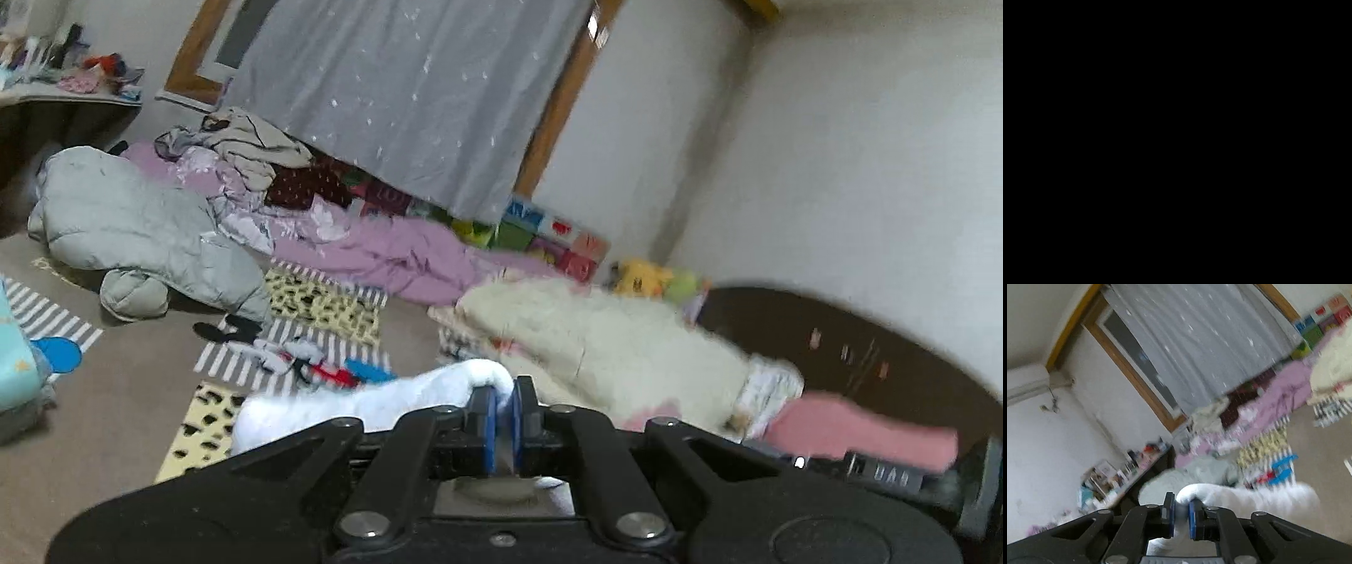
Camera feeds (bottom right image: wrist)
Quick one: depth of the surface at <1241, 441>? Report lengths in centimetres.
128.9
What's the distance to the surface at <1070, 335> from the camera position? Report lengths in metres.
2.241
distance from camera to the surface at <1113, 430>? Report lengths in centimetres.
248.1
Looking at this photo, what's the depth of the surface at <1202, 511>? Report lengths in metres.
0.098
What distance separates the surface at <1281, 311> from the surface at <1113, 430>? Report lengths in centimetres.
210.9
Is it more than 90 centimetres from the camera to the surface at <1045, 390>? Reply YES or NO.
YES
